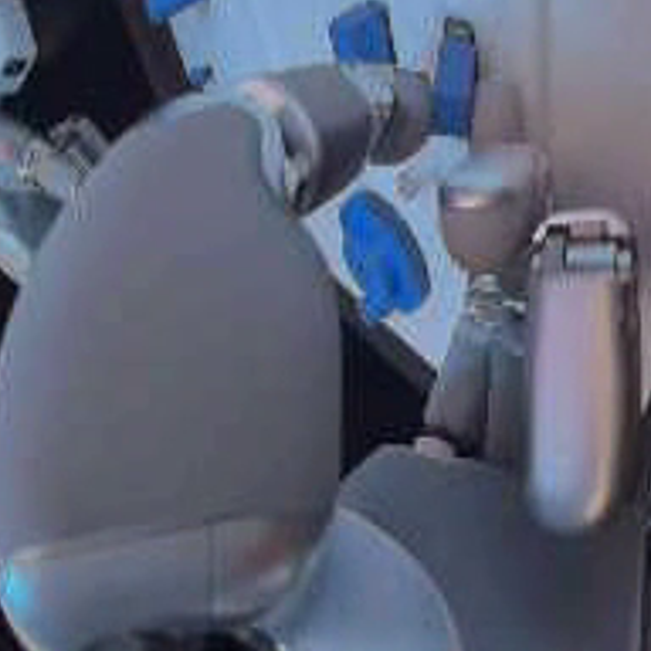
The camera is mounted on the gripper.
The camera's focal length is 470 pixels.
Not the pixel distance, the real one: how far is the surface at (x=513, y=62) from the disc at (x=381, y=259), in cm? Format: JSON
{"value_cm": 13.4}
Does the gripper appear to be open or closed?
It appears to be open.
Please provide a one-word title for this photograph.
Robotics
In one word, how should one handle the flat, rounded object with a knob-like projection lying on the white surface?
Carefully
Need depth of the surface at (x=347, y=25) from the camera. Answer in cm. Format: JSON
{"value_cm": 13.7}
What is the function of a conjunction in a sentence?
A conjunction joins words, phrases or clauses together.
